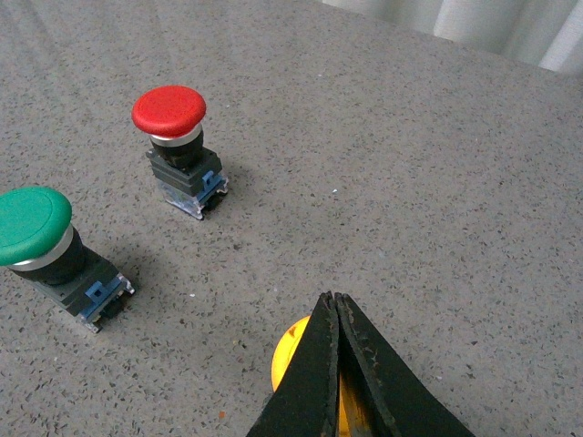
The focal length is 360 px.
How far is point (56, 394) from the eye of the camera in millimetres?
177

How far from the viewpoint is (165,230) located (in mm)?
238

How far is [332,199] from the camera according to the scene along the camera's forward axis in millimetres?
258

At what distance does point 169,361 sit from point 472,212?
0.709 feet

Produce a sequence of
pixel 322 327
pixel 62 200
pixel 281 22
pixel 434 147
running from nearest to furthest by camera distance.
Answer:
pixel 322 327, pixel 62 200, pixel 434 147, pixel 281 22

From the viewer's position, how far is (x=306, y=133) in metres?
0.30

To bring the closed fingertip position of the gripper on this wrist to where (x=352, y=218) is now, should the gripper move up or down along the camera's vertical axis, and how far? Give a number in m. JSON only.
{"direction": "up", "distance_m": 0.026}

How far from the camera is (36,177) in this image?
26.3 cm

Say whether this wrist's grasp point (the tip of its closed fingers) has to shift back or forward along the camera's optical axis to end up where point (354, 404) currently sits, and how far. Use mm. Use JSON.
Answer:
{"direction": "back", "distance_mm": 24}

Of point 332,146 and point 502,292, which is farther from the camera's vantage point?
point 332,146

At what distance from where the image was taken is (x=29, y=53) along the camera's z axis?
0.37 metres

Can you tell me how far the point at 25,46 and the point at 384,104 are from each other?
0.37 meters

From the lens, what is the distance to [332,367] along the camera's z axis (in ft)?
0.23

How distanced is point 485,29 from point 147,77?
14.30 inches

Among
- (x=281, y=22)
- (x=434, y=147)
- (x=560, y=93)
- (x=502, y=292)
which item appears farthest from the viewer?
(x=281, y=22)

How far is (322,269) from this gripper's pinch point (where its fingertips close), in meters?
0.12

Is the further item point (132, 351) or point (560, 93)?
point (560, 93)

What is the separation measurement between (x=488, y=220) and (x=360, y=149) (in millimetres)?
107

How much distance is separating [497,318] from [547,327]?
28mm

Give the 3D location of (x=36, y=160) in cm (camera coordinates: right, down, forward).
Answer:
(-19.4, -4.7, 27.4)

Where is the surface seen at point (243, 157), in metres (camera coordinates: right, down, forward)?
(-0.037, -0.050, 0.281)

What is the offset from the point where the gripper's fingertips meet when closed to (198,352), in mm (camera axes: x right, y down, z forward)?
(-58, 47, 92)

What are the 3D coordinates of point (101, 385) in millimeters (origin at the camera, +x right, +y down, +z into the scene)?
(-96, 82, 180)

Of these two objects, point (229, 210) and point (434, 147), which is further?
point (434, 147)

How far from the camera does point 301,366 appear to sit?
0.07 meters

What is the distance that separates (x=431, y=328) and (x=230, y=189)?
15.9 cm

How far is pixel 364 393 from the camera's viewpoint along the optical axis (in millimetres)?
69
